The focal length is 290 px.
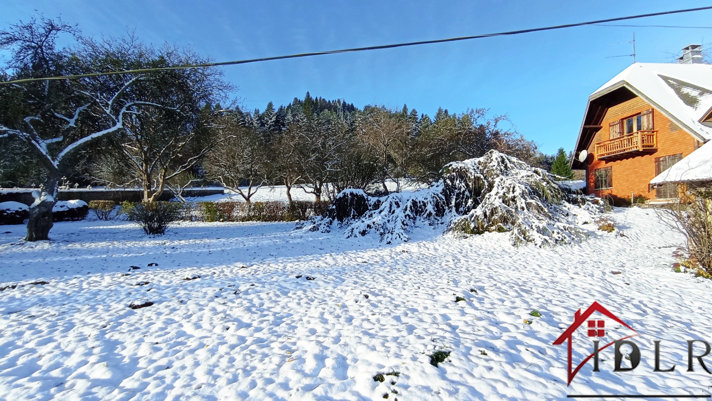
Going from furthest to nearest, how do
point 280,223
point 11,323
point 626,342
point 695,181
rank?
point 280,223, point 695,181, point 11,323, point 626,342

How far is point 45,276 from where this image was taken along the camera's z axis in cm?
594

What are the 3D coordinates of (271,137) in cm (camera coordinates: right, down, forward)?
(-758, -571, 2591)

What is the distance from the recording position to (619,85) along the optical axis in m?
15.5

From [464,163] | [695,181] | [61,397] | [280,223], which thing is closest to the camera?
[61,397]

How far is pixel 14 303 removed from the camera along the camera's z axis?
440 centimetres

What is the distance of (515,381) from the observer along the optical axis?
2.43 meters

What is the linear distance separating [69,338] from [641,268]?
9.87 m

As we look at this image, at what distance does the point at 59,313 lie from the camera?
403 centimetres

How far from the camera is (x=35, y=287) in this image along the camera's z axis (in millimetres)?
5199

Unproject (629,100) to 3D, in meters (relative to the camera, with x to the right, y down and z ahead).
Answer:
(15.39, -5.61, 16.23)

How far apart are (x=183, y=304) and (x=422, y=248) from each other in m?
6.53

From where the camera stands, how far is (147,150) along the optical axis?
52.5 feet

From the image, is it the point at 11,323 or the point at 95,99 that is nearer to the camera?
the point at 11,323

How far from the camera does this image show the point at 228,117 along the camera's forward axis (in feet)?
69.4

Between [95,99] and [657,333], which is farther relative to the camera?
[95,99]

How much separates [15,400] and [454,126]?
23.1 m

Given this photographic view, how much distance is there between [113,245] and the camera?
373 inches

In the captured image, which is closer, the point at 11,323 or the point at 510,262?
the point at 11,323

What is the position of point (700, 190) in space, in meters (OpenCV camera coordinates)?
(6.50, -0.19, 5.44)

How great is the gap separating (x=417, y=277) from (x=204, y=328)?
12.5ft

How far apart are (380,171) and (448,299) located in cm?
1476

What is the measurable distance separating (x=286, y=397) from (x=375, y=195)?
12776 millimetres
